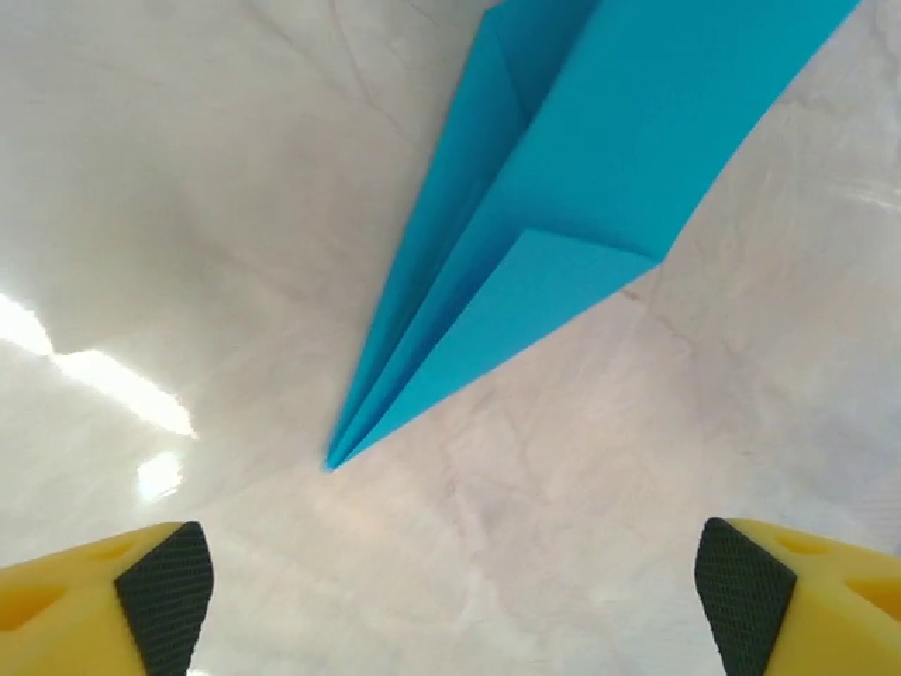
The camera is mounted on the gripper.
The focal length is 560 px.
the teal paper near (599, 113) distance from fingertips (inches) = 4.8
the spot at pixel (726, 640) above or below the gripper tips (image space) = below
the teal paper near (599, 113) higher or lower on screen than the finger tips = higher
